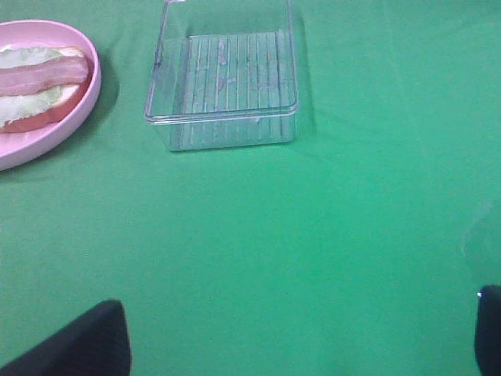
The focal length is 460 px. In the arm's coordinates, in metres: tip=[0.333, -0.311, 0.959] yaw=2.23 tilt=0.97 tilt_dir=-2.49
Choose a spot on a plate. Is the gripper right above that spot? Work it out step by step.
Plate: pixel (19, 147)
Going straight down, the gripper lands: below the image
Gap right in the image ≈ -0.231 m
Gap up in the image ≈ 0.232 m
Image right, in the arm's axes = (cos(yaw), sin(yaw)) = (cos(2.23), sin(2.23)) = (-0.612, 0.790)
Image up, in the arm's axes = (-sin(yaw), cos(yaw)) = (-0.790, -0.612)
Move = gap right × image right + gap up × image up = -0.231 × (-0.612, 0.790) + 0.232 × (-0.790, -0.612) = (-0.042, -0.324) m
New position = tip + move = (0.333, -0.311) + (-0.042, -0.324) = (0.291, -0.635) m
Length of the move = √((-0.042)² + (-0.324)²) = 0.327 m
Lined up (within 0.02 m)? 0.327 ≥ 0.02, so no
